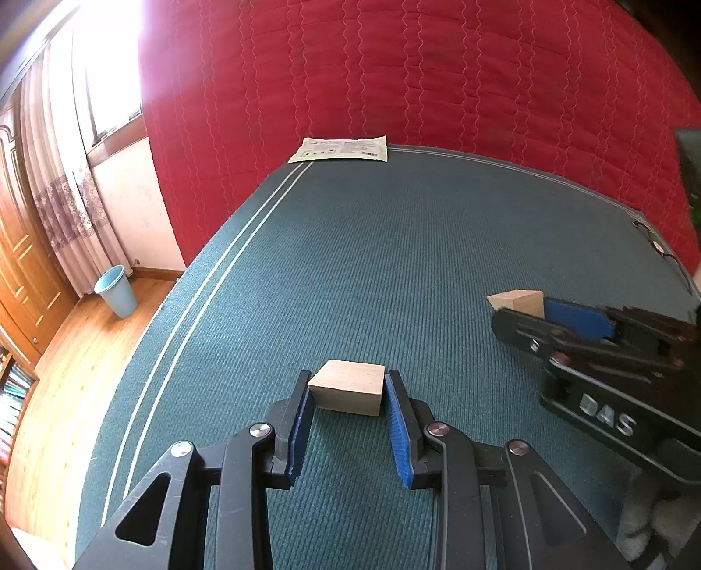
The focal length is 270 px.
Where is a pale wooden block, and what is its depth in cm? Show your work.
Location: (341, 386)
Edge pixels: (308, 382), (382, 391)
Apparent size = √((382 - 308)² + (391 - 382)²) = 75 px
True size ≈ 3.1 cm
Depth = focal length × true size / apparent size = 270 × 3.1 / 75 = 11.2 cm
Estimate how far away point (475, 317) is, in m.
0.159
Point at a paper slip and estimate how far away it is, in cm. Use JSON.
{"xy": [315, 149], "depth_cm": 38.0}
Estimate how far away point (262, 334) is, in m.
0.157
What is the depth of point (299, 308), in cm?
17.0
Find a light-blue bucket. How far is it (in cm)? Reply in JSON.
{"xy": [120, 290], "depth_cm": 108.6}
